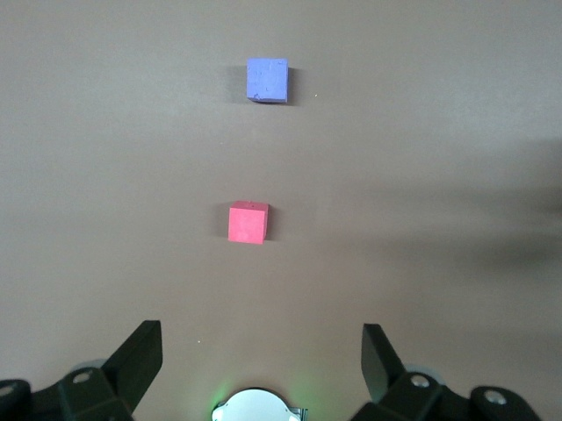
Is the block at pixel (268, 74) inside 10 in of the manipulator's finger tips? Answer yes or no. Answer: No.
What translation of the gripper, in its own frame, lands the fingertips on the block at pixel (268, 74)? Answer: Left by 0.6 in, up by 9.6 in and forward by 14.8 in.
